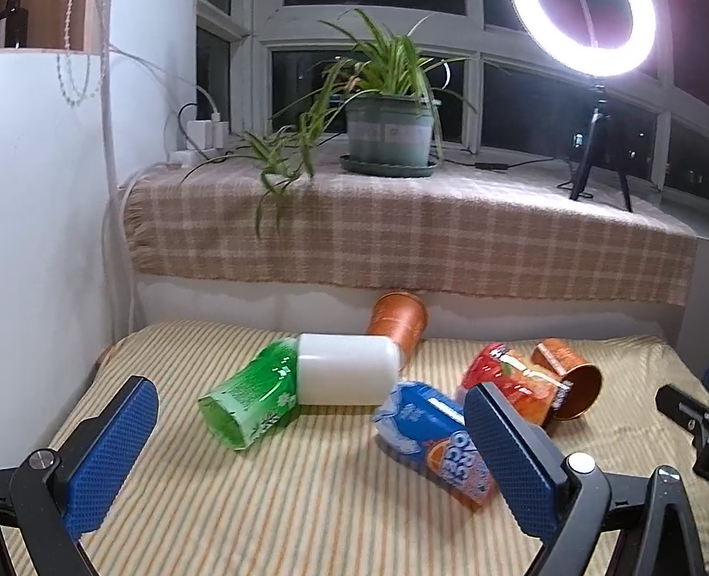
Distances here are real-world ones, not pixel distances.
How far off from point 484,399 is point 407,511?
0.716 feet

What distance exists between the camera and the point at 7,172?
0.23 metres

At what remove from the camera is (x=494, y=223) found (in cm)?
43.5

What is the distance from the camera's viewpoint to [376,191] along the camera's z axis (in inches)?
16.85

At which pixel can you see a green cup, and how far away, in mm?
[248,400], 291 mm

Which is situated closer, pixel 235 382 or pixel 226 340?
pixel 235 382

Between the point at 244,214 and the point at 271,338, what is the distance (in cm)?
16.3

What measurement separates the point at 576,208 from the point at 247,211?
0.44 meters

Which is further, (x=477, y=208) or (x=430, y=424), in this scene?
(x=477, y=208)

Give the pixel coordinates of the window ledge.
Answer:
(414, 234)

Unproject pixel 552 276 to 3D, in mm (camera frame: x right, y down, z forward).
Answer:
(277, -14, 464)

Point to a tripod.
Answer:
[584,5]

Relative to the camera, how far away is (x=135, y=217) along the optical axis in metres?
0.44

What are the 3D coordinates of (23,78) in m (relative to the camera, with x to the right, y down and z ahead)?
(-0.333, -0.219, 0.217)

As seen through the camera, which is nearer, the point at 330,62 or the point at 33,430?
the point at 33,430

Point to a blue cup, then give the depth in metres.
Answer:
[435,441], 0.271 metres

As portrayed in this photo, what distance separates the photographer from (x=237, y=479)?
0.27m

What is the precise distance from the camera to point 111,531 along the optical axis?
0.643ft

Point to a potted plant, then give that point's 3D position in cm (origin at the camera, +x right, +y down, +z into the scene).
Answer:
[387,128], at (5.0, -22.0, 48.1)

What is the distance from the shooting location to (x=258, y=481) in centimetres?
27.4

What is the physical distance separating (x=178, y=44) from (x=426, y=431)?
2.339 feet

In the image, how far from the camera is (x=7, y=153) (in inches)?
8.86

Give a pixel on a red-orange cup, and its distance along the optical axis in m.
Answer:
(510, 381), 0.300 m
